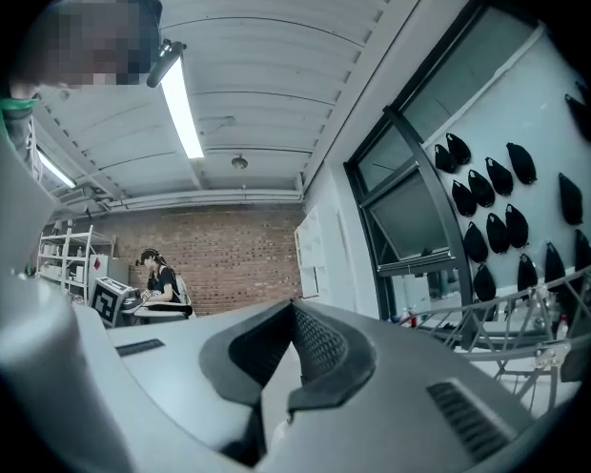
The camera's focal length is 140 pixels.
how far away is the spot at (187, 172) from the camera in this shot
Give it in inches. ~75.6 inches
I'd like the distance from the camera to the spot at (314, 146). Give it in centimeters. ~191.3 centimeters
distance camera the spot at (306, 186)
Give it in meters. ~2.544 meters
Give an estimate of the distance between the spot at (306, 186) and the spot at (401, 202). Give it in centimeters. ~165.9 centimeters
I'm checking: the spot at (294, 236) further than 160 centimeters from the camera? yes
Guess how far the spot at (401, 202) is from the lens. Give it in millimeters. ~1278 millimeters
